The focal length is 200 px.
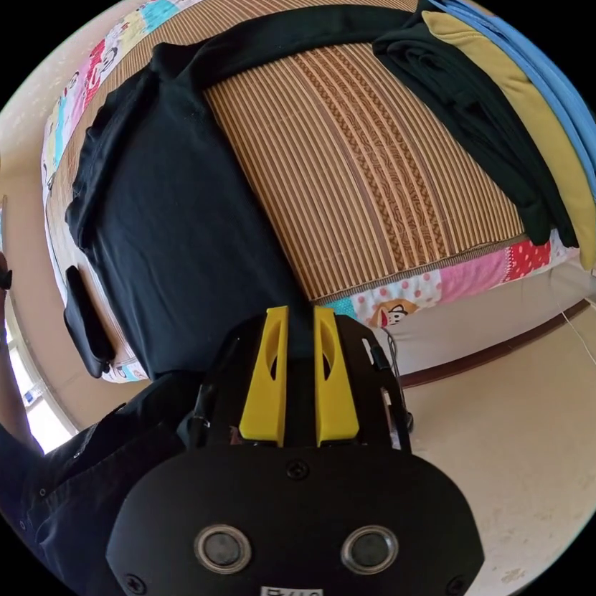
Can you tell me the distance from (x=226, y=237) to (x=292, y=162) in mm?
138

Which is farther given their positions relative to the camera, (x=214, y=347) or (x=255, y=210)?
(x=214, y=347)

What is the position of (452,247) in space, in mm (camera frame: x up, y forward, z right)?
(70, 213, 201)

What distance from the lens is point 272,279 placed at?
10.64 inches

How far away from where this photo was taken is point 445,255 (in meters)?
0.219

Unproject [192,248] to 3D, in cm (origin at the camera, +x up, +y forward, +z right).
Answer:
(8.3, 29.6, -17.0)

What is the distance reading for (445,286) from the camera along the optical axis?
0.232m

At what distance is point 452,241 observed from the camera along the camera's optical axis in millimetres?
211

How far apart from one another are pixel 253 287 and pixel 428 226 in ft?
0.827

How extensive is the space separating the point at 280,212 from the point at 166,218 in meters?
0.206

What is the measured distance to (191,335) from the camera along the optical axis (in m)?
0.360

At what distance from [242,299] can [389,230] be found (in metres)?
0.230

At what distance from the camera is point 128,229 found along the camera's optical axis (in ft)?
1.054

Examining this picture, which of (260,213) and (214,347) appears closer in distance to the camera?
(260,213)

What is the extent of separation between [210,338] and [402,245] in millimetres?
350

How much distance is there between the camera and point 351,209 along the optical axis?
0.238 meters

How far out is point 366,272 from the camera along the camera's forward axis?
0.837 ft

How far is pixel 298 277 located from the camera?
27.9 centimetres

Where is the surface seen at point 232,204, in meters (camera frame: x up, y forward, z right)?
(0.131, 0.256, -0.090)

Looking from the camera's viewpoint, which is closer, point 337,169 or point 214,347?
point 337,169

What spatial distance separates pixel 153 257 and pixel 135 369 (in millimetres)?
530
